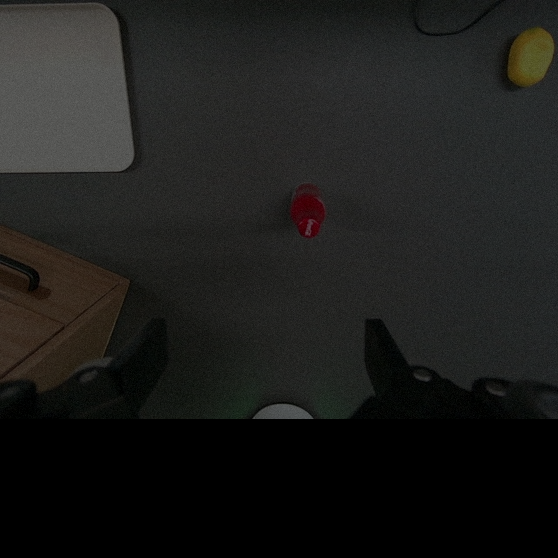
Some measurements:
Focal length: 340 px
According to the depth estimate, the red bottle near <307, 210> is eighteen inches from the camera.
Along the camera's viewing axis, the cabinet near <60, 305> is twenty-one inches out.
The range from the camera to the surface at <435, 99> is twenty-two inches.
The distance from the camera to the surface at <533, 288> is twenty-five inches.
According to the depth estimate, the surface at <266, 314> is twenty-six inches from the camera.
